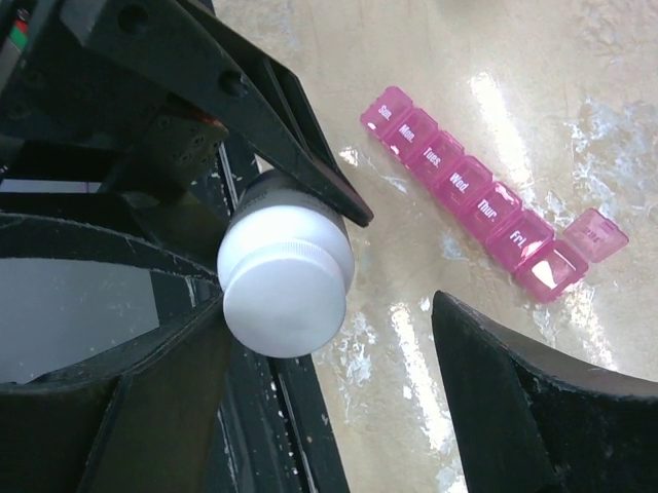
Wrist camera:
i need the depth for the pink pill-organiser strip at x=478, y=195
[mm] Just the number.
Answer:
287
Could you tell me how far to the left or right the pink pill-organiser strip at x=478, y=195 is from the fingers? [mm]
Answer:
right by 102
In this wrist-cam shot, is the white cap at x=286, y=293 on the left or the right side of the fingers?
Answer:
left
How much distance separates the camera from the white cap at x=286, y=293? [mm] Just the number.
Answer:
126
